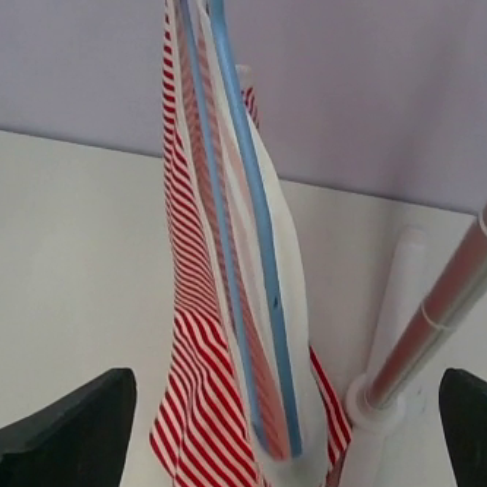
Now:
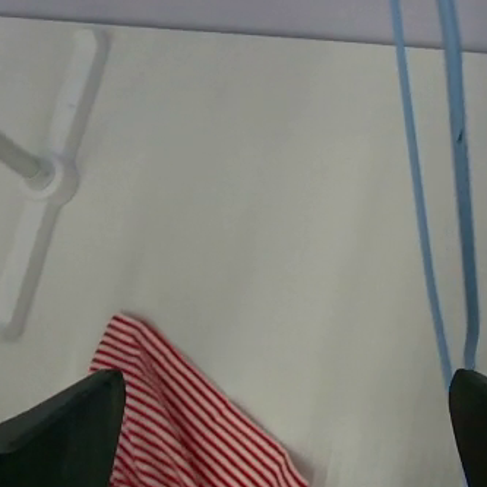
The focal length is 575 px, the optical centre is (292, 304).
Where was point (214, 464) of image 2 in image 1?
out of view
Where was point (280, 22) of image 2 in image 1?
[129, 140]
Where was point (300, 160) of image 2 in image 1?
[146, 275]
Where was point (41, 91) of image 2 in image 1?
out of view
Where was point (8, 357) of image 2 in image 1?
out of view
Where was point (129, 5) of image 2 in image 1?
out of view
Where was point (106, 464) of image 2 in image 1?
on the gripper
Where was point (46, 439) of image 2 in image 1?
on the gripper
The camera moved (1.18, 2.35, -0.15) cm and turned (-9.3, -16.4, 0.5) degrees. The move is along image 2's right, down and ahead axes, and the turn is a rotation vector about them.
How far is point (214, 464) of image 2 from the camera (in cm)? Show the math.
In image 1: out of view, so can't triangulate
Depth ≈ 52.7 cm
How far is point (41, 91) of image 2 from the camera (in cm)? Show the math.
In image 1: out of view, so can't triangulate
Depth ≈ 67.5 cm
